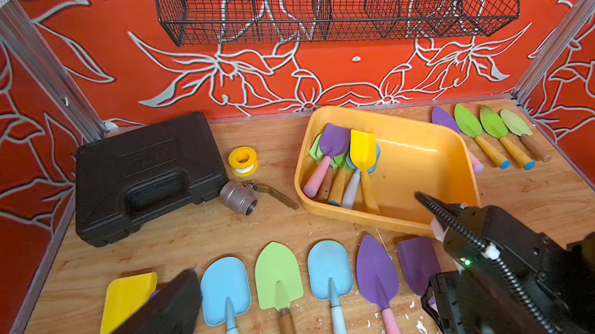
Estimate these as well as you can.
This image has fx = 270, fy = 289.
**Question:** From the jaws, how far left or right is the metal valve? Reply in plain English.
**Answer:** Close to 16.8 centimetres left.

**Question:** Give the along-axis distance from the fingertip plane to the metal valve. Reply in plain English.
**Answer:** 33.1 centimetres or so.

